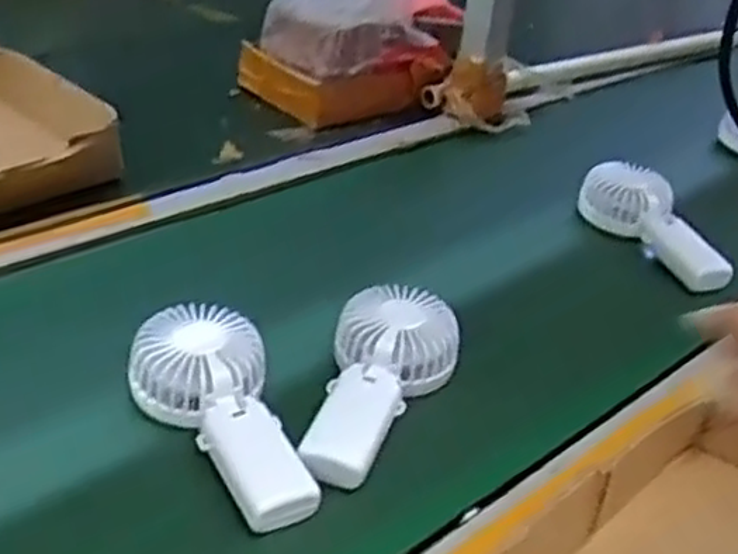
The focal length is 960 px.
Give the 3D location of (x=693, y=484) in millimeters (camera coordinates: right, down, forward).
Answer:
(199, 127, 580)

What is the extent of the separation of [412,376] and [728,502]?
22.4 cm

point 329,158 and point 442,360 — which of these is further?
point 329,158

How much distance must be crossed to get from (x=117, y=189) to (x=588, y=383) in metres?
0.491

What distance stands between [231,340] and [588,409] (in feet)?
0.819

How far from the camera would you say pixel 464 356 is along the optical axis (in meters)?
0.706

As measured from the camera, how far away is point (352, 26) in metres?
1.075

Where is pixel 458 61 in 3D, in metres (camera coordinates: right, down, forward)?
(0.109, -0.261, 1.153)

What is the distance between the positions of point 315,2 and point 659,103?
622mm

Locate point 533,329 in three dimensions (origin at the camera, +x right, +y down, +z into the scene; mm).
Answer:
(117, 38, 680)

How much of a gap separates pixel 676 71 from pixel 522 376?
0.885 metres

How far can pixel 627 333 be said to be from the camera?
644 millimetres

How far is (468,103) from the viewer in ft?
3.757

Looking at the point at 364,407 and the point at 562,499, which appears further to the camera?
the point at 364,407

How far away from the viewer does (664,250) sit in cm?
90.2

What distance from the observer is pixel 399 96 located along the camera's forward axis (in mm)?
1168

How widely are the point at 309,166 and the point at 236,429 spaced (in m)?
0.486

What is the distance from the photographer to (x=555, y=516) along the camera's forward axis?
1.697 feet

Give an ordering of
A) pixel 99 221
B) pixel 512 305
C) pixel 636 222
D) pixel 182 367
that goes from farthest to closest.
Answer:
pixel 636 222, pixel 99 221, pixel 512 305, pixel 182 367

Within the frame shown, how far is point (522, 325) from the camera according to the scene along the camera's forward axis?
2.251 ft

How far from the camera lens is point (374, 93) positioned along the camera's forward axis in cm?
114.2

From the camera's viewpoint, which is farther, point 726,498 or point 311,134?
point 311,134

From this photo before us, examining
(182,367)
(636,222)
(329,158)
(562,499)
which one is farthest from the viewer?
(329,158)
